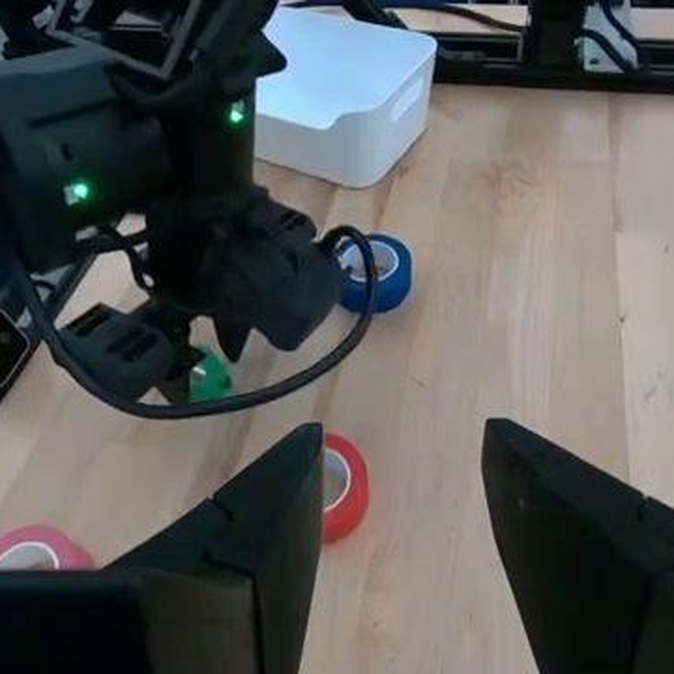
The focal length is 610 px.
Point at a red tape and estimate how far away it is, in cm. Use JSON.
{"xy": [343, 457], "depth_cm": 35.2}
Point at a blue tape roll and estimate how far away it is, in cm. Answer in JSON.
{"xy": [392, 255], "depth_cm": 45.2}
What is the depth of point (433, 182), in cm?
53.8
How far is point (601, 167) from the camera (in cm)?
53.4
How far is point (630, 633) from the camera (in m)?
0.061
